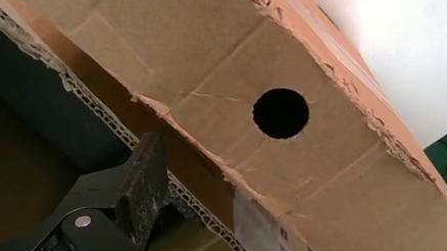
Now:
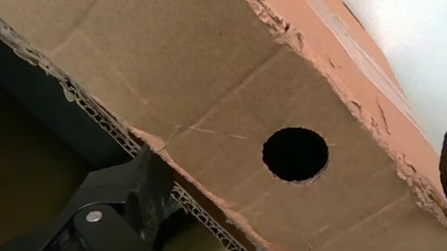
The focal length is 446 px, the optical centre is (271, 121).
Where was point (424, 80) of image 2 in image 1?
[395, 80]
